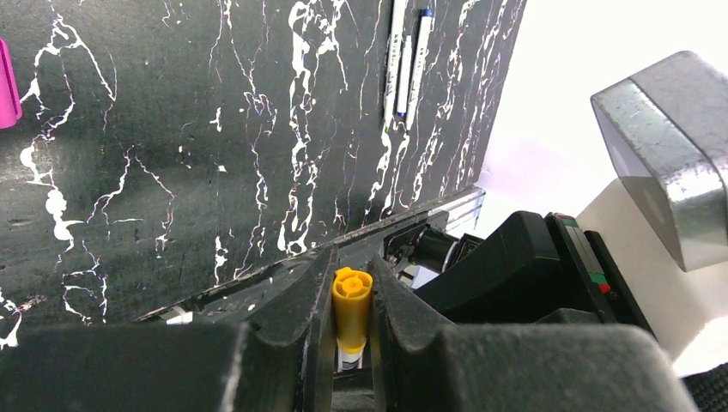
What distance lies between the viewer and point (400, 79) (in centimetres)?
39.8

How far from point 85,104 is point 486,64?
55.4 centimetres

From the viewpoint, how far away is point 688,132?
0.257 feet

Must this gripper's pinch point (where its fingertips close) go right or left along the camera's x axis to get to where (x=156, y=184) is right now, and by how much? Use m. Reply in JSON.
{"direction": "left", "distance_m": 0.121}

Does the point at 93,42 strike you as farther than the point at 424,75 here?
No

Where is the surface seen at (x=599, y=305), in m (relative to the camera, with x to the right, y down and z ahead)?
(0.072, 0.029, 0.109)

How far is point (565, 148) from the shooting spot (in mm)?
682

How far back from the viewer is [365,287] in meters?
0.110

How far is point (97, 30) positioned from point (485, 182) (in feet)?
2.399

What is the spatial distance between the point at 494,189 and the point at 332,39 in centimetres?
57.7

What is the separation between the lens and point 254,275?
0.328 m

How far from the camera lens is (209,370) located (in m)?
0.032

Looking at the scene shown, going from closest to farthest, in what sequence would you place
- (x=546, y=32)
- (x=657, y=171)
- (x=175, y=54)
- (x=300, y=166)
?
(x=657, y=171) → (x=175, y=54) → (x=300, y=166) → (x=546, y=32)

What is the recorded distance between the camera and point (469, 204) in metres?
0.747

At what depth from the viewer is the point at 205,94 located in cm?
23.2

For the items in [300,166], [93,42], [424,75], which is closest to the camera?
[93,42]

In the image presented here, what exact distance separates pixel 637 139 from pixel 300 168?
0.877 feet

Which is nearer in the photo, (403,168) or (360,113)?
(360,113)

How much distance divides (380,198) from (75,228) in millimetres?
317

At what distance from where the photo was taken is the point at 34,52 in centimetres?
16.2

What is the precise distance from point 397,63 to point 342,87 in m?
0.081

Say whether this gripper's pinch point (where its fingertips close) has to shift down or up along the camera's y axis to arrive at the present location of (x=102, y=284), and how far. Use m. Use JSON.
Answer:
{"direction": "down", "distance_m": 0.026}

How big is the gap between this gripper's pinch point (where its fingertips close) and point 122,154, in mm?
149

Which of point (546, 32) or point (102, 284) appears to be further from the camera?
point (546, 32)

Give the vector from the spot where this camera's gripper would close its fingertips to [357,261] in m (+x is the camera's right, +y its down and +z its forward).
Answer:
(0.002, 0.046, 0.319)

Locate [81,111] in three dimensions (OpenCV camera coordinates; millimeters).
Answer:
(-138, -49, 183)

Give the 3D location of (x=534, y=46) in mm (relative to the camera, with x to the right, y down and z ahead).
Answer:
(324, -299, 674)
